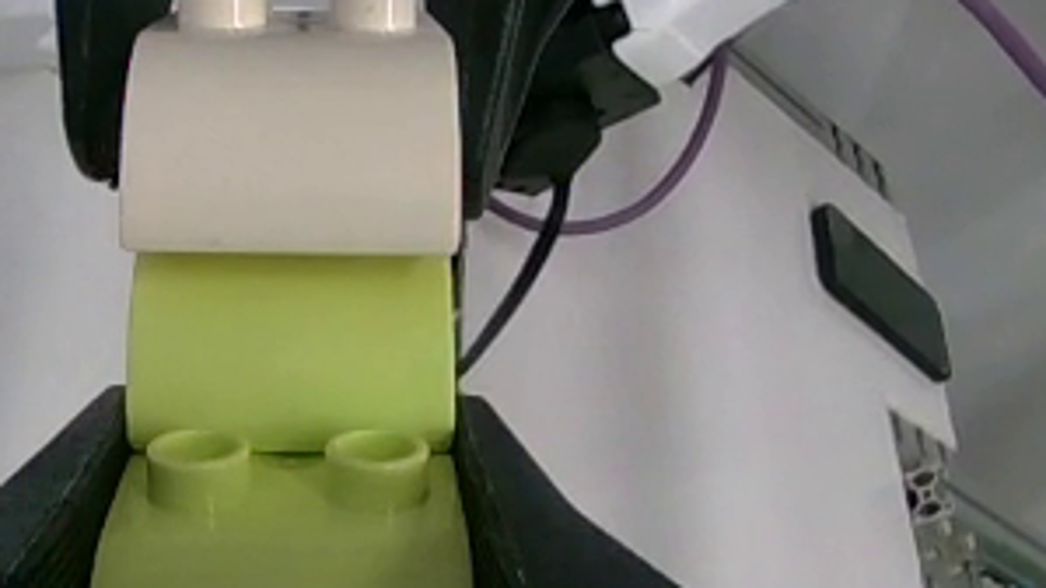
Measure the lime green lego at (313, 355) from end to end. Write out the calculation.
Physical size: about 3.1 cm
Edge pixels: (131, 355), (453, 355)
Size in the image = 453 - 131 = 322 px
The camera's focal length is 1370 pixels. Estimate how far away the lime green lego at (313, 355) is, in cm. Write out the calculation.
Distance = focal length * physical size / size in the image = 1370 * 3.1 / 322 = 13.2 cm
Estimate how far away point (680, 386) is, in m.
0.716
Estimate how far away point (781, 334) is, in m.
0.824
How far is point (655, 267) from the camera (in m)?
0.752
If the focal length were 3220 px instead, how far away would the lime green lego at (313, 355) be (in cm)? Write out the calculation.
Distance = focal length * physical size / size in the image = 3220 * 3.1 / 322 = 31.0 cm
